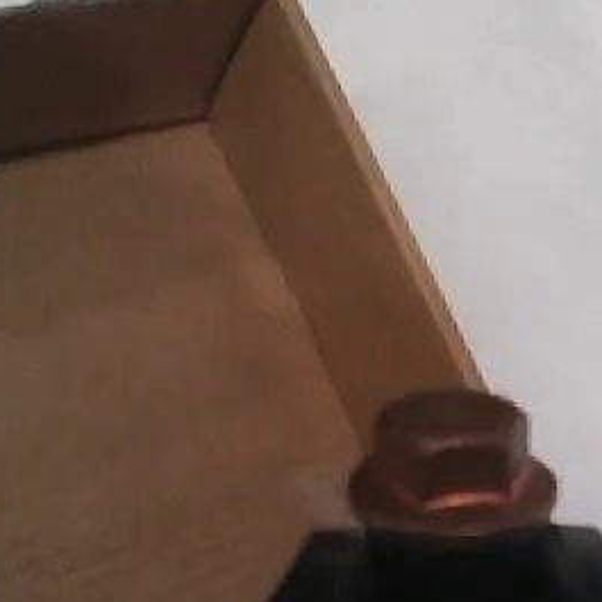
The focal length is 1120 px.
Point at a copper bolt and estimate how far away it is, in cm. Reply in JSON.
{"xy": [448, 469], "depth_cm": 10.3}
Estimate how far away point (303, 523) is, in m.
0.213
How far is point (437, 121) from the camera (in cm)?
25.2
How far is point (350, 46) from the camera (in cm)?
25.2
